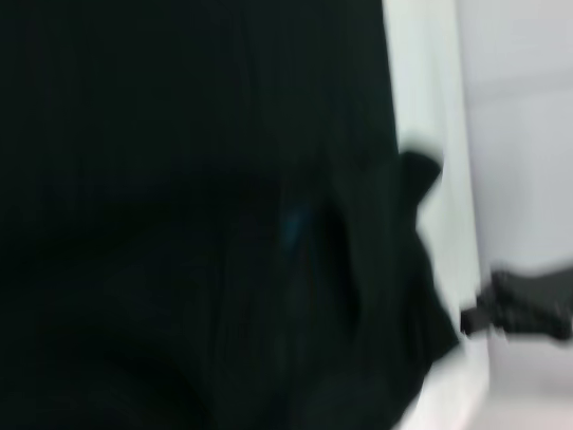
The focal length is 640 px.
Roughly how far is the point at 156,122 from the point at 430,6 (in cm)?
62.1

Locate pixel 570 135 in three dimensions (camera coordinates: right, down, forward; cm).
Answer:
(38.2, -10.7, 86.6)

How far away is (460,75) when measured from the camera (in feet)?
3.032

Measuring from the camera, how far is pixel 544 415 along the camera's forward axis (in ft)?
3.136

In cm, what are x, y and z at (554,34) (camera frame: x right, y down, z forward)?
(36.1, -24.4, 86.6)

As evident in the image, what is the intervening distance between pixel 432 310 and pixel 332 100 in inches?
10.57

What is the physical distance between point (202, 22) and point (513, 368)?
808 mm

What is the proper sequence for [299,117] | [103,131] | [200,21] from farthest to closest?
[299,117] → [200,21] → [103,131]

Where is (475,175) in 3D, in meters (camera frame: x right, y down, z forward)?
(0.272, -0.056, 0.924)

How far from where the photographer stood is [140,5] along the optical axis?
270 millimetres

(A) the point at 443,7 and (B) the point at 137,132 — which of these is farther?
(A) the point at 443,7

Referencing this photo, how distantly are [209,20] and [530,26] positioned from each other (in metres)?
0.692

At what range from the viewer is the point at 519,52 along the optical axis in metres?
0.887

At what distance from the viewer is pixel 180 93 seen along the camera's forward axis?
0.290 meters

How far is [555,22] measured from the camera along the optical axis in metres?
0.864

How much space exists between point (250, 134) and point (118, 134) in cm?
10.4

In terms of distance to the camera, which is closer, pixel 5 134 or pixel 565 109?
pixel 5 134

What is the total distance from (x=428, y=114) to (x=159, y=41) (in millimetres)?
499

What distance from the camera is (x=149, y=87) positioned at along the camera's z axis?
0.887 ft

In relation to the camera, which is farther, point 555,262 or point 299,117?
point 555,262

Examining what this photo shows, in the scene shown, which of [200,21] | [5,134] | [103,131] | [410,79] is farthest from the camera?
[410,79]

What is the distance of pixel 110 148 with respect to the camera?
9.70 inches

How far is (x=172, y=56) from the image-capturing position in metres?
0.287
